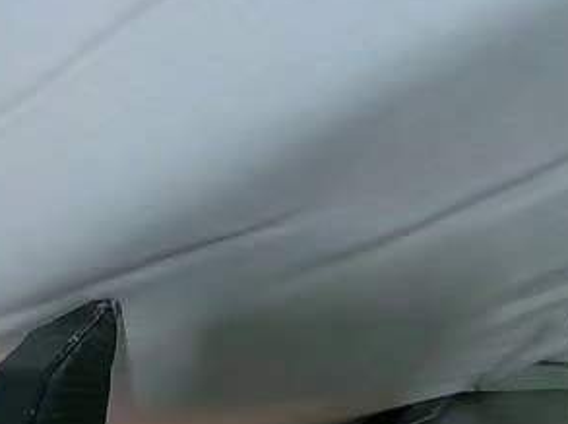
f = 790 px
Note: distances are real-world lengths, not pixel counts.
1. Tell me how far it is between point <31, 208> and point <47, 304>. Tell me briefly.
It comes to 0.015 m.
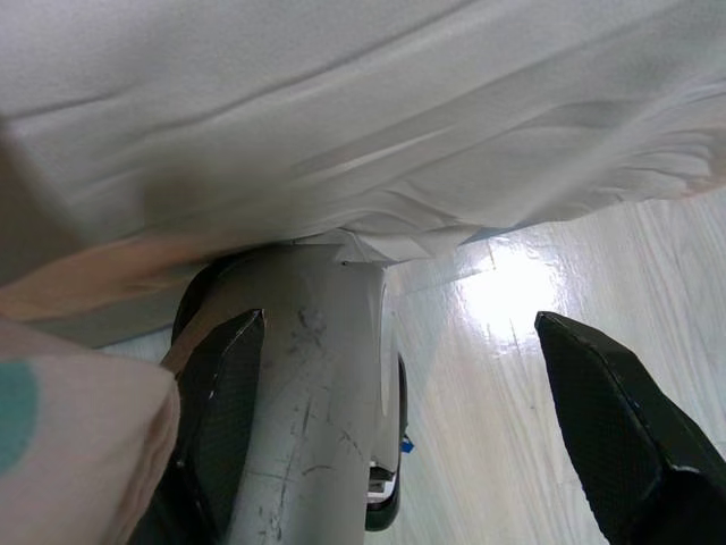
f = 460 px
2. Tell me how far it is between point <353, 450> and point <609, 453>. Tell me briefly.
It comes to 0.066 m.
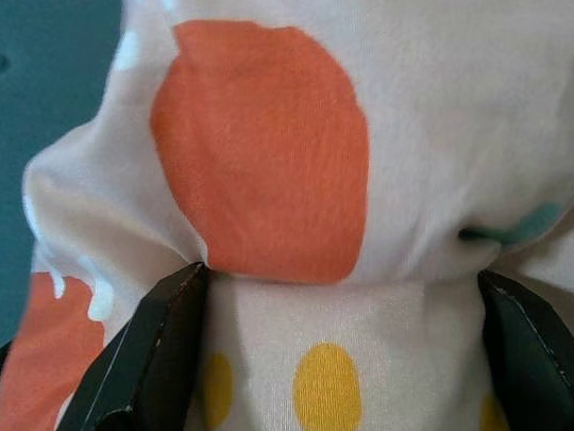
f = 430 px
3. Tell me how far it is between point <446, 119> and point <43, 294>. Tell me briefly.
It comes to 0.116 m.
